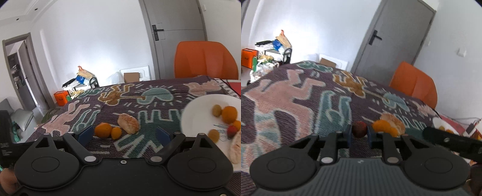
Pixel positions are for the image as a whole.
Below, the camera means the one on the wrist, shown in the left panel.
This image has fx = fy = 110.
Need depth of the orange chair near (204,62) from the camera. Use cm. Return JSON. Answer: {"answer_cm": 55.7}
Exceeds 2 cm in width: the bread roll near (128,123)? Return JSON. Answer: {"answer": true}
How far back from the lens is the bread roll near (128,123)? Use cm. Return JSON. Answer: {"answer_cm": 25.3}
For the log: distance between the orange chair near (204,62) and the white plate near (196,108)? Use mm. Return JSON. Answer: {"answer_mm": 573}
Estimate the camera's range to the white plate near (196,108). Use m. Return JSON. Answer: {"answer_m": 0.208}
